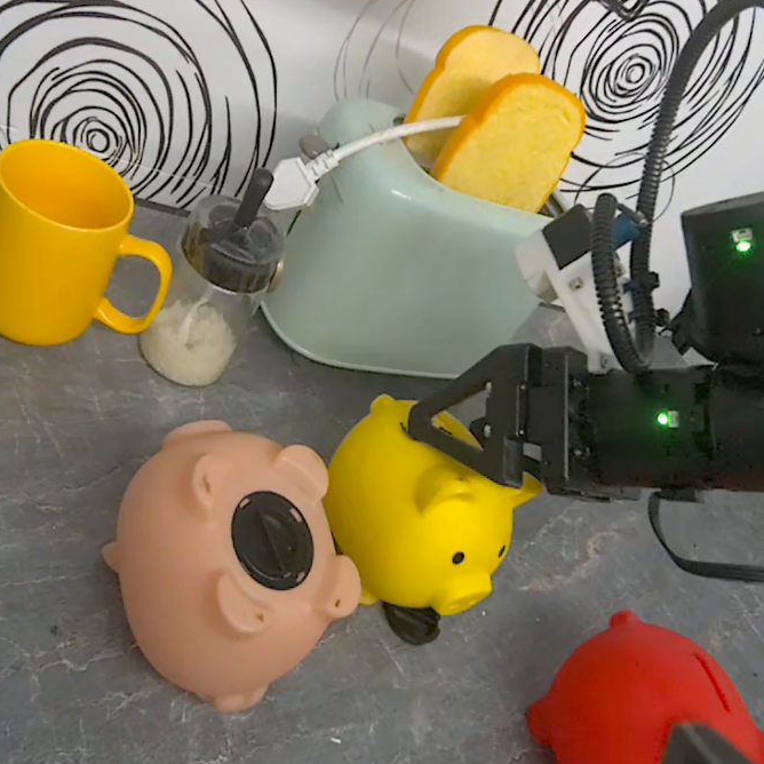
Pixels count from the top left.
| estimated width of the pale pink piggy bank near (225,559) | 112 millimetres |
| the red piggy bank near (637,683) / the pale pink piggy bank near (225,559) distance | 236 millimetres |
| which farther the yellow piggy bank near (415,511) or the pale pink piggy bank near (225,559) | the yellow piggy bank |
